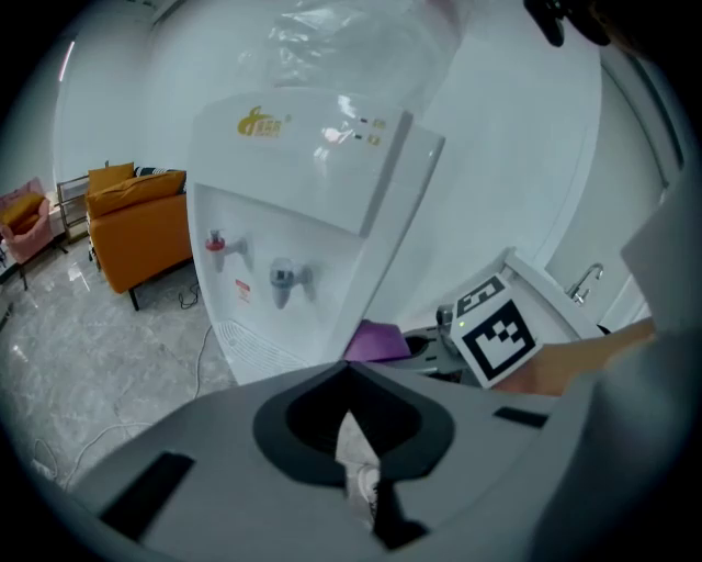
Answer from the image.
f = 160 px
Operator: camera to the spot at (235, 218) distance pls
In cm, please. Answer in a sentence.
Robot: In this image, the depth of the spot at (235, 218) is roughly 19.7 cm.
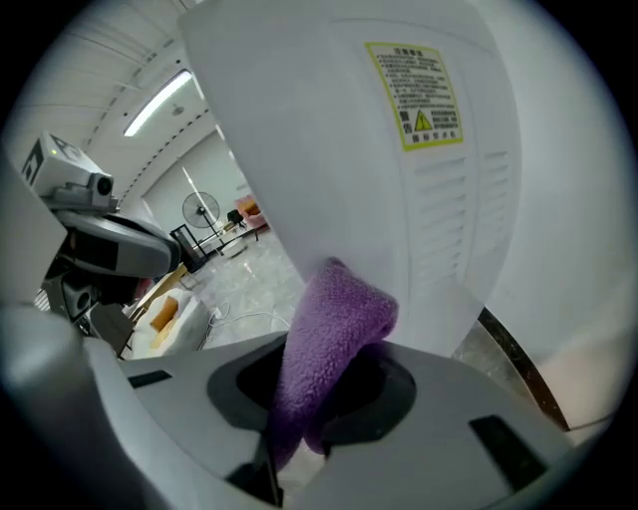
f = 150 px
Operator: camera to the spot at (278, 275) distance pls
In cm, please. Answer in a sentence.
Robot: In this image, the depth of the spot at (278, 275) is roughly 137.2 cm.
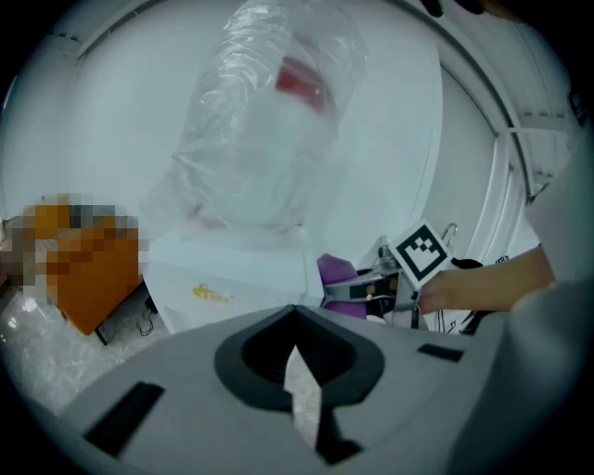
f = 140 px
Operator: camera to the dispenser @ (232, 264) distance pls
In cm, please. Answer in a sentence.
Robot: In this image, the depth of the dispenser @ (232, 264) is roughly 17.8 cm.
